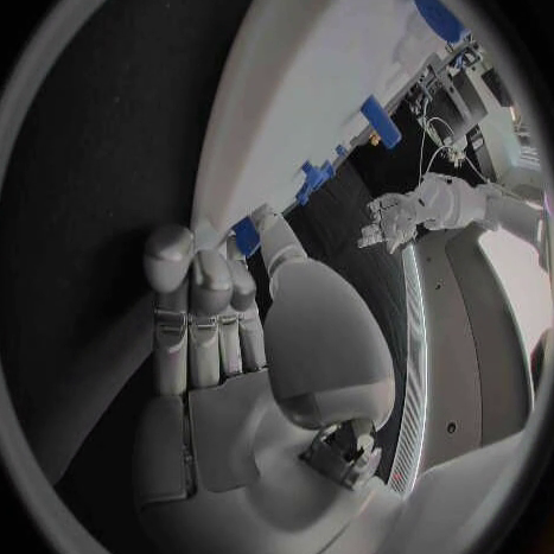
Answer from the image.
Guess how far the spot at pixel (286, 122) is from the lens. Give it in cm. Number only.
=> 4.6
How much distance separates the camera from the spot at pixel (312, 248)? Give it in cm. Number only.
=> 101.6
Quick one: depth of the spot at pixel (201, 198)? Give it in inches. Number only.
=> 2.7
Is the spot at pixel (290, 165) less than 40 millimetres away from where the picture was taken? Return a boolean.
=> False
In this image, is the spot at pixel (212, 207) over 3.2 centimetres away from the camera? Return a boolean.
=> True
